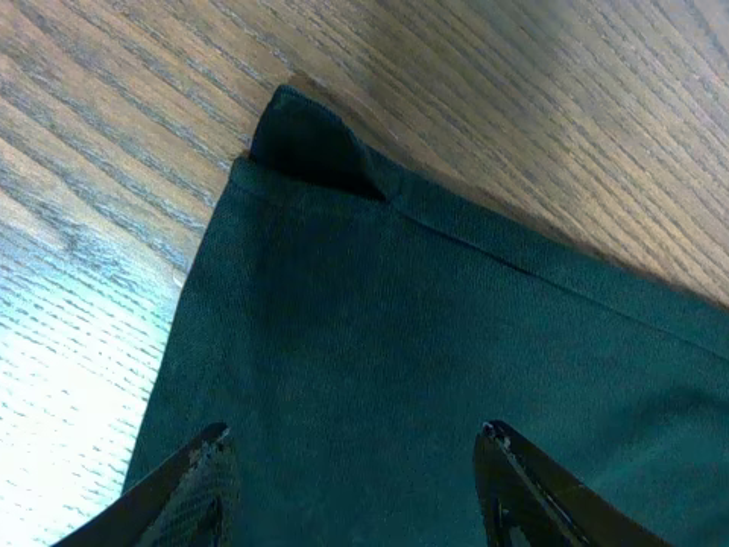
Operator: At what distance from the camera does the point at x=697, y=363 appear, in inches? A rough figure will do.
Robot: About 9 in.
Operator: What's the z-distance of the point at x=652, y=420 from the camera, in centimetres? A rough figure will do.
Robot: About 22 cm.
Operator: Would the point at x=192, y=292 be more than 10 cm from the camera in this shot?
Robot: Yes.
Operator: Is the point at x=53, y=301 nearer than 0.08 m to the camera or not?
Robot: No.
